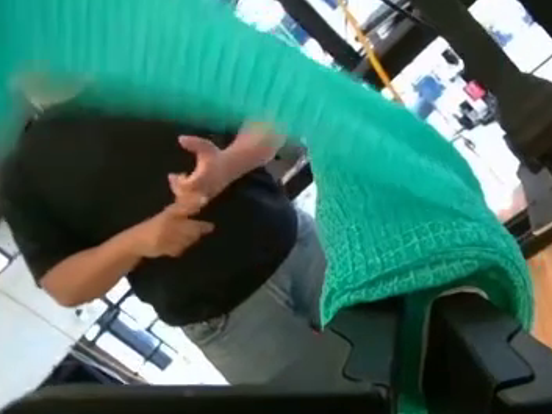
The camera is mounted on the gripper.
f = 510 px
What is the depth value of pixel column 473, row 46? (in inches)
I'd say 19.8 inches.

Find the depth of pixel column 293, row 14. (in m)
Depth: 1.011 meters.

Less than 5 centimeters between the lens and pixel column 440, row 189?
no

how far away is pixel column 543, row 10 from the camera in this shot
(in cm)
Pixel column 543, row 10 sits about 80.1 centimeters away.

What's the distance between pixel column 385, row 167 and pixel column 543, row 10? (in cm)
Around 88.5 centimeters, point to point.

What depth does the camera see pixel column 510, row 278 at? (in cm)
Depth: 8.4 centimeters.

